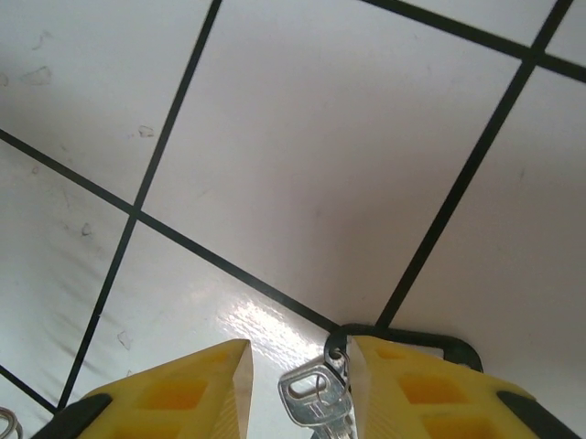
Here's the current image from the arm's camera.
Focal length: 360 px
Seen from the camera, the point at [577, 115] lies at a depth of 99 millimeters.
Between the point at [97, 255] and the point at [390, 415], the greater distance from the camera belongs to the point at [97, 255].
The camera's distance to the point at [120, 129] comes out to 139 millimeters.
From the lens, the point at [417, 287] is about 114 millimeters away.
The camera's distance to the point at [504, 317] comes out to 108 millimeters.
